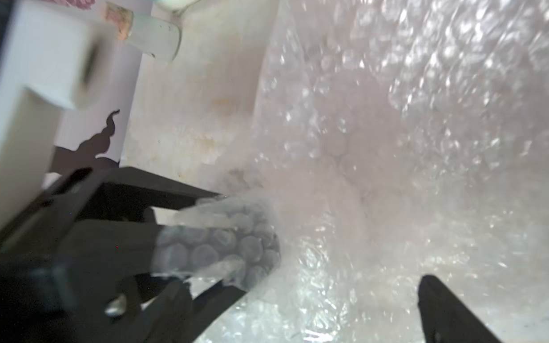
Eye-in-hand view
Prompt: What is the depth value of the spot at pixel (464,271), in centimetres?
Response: 17 cm

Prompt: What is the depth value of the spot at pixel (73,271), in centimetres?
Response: 11 cm

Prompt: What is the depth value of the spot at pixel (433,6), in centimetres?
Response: 19 cm

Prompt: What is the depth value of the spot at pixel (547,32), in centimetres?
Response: 14 cm

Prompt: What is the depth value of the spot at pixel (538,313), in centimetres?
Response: 15 cm

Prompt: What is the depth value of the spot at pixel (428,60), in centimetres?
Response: 19 cm

